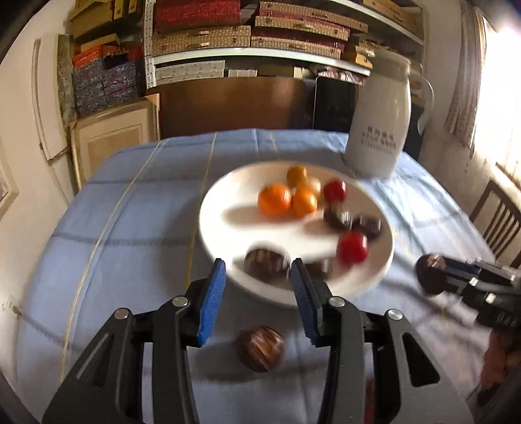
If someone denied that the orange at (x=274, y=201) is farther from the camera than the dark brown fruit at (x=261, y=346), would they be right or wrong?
Wrong
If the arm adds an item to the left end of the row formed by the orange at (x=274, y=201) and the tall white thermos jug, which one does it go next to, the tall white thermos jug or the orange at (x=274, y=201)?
The orange
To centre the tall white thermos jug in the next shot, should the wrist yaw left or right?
Right
